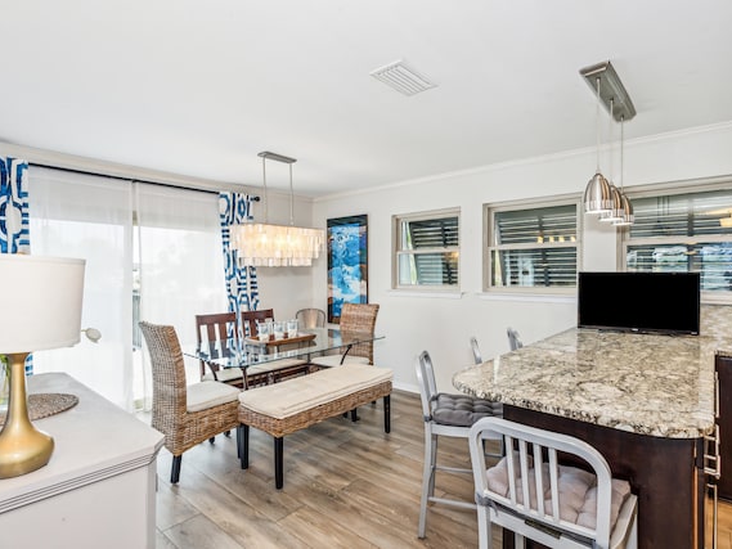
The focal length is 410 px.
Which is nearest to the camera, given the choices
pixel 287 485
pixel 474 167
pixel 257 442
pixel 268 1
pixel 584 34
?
pixel 268 1

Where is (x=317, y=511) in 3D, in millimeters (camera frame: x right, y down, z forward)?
(-286, 1368, 2372)

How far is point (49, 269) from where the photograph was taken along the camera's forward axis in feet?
3.29

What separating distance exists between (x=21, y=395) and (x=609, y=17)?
2.43 m

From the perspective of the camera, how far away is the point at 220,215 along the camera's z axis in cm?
460

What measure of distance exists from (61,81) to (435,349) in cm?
385

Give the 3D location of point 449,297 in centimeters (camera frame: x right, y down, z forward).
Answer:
(88, 25, 443)

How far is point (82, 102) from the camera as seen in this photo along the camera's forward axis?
2.41 metres

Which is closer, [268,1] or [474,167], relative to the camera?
[268,1]

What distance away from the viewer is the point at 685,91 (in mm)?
2472

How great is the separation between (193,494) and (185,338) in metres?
2.10

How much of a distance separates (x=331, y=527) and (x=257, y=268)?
3400mm

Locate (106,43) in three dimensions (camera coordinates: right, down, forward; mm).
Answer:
(-1166, -1037, 1799)

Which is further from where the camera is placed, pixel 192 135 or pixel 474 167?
pixel 474 167

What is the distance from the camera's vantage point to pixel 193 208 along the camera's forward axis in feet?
14.5

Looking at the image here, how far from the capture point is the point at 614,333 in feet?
9.66

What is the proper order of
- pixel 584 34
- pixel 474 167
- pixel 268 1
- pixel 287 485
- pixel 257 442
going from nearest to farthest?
pixel 268 1 → pixel 584 34 → pixel 287 485 → pixel 257 442 → pixel 474 167

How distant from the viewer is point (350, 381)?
10.6ft

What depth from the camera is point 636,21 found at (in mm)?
1752

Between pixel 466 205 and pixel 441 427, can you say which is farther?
pixel 466 205

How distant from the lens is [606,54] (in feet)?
6.64

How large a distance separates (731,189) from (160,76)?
3958 mm

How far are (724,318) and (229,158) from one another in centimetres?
400
